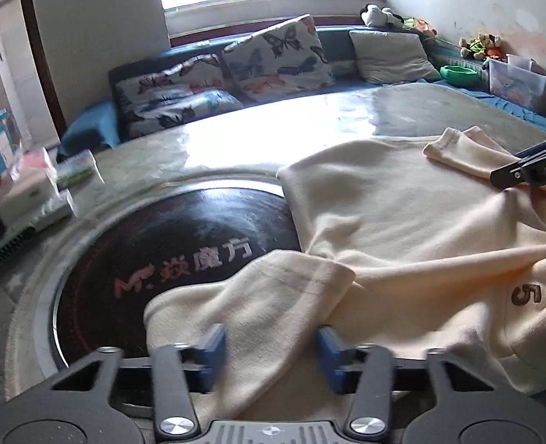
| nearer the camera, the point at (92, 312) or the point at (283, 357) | The point at (283, 357) |
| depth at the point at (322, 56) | 1863 millimetres |
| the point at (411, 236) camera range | 231 millimetres |
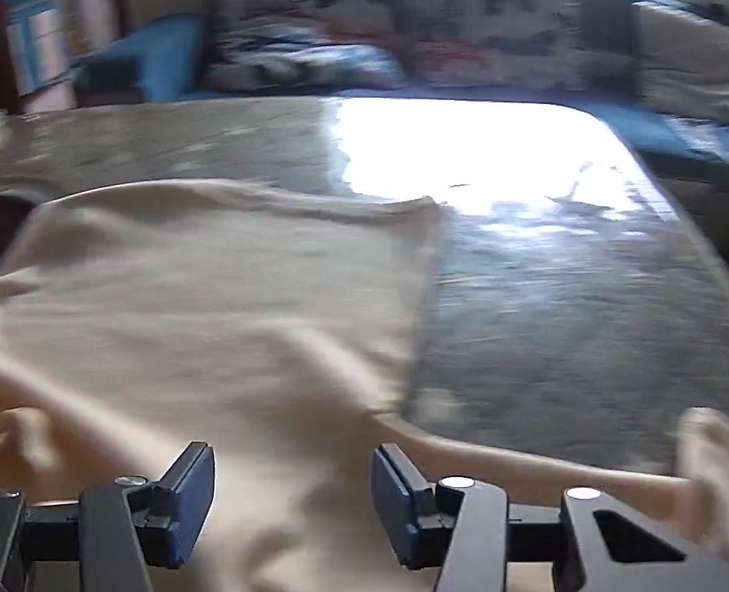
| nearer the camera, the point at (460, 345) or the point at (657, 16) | The point at (460, 345) |
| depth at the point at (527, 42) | 1769 millimetres |
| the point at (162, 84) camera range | 1459 millimetres |
